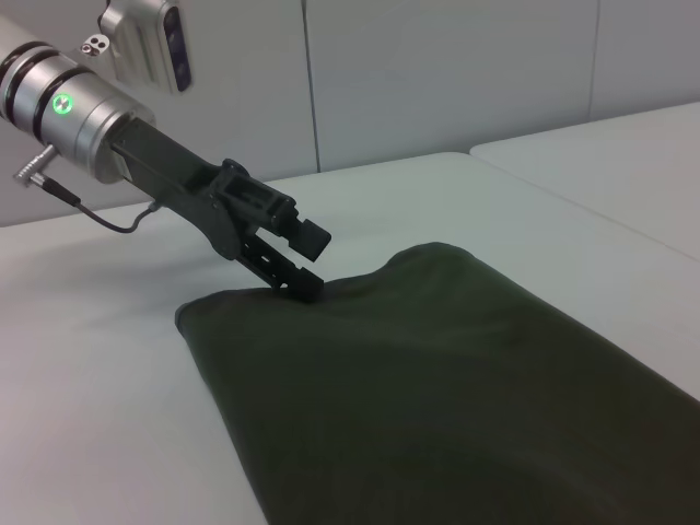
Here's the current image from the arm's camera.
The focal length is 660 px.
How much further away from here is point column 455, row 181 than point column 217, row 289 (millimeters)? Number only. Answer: 192
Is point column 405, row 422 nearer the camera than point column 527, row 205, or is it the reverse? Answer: point column 405, row 422
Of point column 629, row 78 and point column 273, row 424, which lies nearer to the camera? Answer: point column 273, row 424
